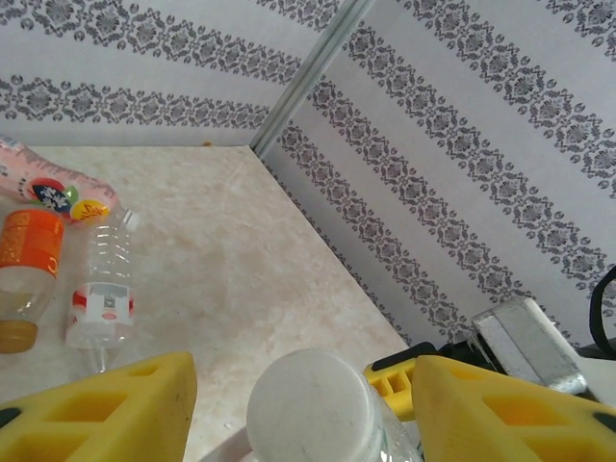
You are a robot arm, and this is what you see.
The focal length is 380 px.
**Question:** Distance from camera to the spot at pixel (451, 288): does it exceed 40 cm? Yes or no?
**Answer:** Yes

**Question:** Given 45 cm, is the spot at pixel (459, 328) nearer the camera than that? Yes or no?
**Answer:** No

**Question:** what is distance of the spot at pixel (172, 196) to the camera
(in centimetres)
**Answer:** Around 65.9 cm.

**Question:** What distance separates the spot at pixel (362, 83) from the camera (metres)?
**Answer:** Looks like 0.808 m.

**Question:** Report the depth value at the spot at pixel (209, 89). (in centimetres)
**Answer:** 72.4 cm or so.

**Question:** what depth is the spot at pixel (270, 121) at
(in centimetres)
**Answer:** 92.9 cm, roughly.

